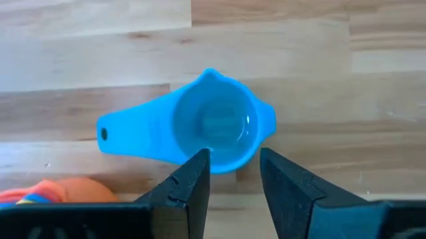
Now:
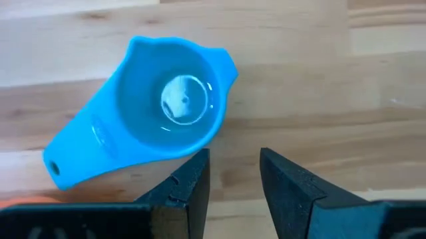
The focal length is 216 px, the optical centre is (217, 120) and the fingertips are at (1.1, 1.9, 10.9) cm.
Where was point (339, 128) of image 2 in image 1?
[341, 135]
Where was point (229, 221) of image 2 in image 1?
[241, 213]
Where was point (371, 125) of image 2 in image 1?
[370, 134]
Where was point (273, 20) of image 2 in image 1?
[285, 42]
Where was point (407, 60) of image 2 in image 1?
[403, 79]
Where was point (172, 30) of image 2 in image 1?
[201, 48]
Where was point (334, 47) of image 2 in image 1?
[337, 66]
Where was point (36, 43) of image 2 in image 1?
[93, 55]
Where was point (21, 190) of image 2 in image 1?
[69, 173]
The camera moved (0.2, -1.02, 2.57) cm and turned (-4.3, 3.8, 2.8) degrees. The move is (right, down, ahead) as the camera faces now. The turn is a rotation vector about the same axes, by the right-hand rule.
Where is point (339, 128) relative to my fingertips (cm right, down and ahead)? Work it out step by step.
Same point in image 1: (341, 135)
Lens distortion: small
Corrected for the turn = (341, 135) rotated by (4.3, -3.8, -2.8) degrees = (323, 113)
Disparity in x = 323 - 339 = -16 px
Pixels from centre = 323 - 217 = 106 px
Depth = (focal length * move right - pixels from centre * move ahead) / disparity = (216 * 0.2 - 106 * 2.57) / (-16) = (43.2 - 272.42) / (-16) = -229.22 / (-16) = 14.3 cm
Right of the camera = (x - centre x) * depth / focal length = (339 - 217) * 14.3 / 216 = 8.1 cm
Down from the camera = (y - centre y) * depth / focal length = (128 - 120) * 14.3 / 216 = 0.5 cm
From the fingertips = (right, down, depth) - fingertips = (8.1, 0.5, 14.3) - (1.1, 1.9, 10.9) = (7.0, -1.4, 3.4) cm
Between the fingers? no
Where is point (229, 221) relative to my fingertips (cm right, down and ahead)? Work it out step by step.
Same point in image 1: (241, 213)
Lens distortion: small
Corrected for the turn = (241, 213) rotated by (4.3, -3.8, -2.8) degrees = (230, 193)
Disparity in y = 193 - 221 = -28 px
Pixels from centre = 193 - 120 = 73 px
Depth = (focal length * move down - pixels from centre * move ahead) / disparity = (216 * (-1.02) - 73 * 2.57) / (-28) = (-220.32 - 187.61) / (-28) = -407.93 / (-28) = 14.6 cm
Right of the camera = (x - centre x) * depth / focal length = (229 - 217) * 14.6 / 216 = 0.8 cm
Down from the camera = (y - centre y) * depth / focal length = (221 - 120) * 14.6 / 216 = 6.8 cm
From the fingertips = (right, down, depth) - fingertips = (0.8, 6.8, 14.6) - (1.1, 1.9, 10.9) = (-0.3, 4.9, 3.7) cm
Between the fingers? no
